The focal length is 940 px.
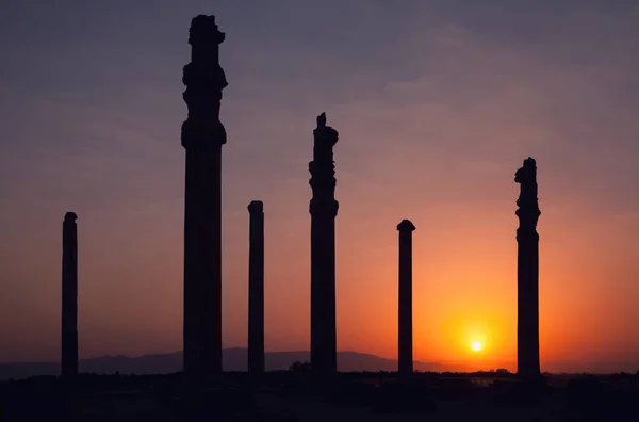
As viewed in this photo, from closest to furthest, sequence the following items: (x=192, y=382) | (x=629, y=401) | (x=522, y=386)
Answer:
(x=192, y=382) → (x=629, y=401) → (x=522, y=386)

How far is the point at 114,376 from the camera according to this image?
3494cm

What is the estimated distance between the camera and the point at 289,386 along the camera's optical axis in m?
28.8

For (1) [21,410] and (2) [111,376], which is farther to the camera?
(2) [111,376]

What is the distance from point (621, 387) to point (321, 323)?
9810 mm

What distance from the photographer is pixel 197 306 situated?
2008 centimetres

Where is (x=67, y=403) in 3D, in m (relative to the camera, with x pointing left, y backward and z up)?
(6.58, -24.45, -5.02)

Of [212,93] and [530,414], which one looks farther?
[530,414]

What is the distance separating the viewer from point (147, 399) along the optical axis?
88.1 ft

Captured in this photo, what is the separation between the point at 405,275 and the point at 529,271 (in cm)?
464

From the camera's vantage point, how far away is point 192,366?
2000 centimetres

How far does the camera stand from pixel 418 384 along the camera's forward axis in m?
28.6

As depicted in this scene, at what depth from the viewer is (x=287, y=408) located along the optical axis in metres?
24.2

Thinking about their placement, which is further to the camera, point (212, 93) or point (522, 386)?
point (522, 386)

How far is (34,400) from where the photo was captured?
77.5 ft

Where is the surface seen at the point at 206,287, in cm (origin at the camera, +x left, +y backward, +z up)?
(243, -2008, -163)

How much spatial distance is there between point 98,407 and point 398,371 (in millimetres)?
13598

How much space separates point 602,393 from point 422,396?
4.96m

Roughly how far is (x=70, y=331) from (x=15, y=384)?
7.23 metres

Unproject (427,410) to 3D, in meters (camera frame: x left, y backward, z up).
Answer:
(-3.02, -26.16, -5.58)

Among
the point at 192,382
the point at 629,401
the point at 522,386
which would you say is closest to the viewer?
the point at 192,382

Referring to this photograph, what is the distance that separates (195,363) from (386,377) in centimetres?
2034

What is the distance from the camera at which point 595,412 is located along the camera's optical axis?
2477cm
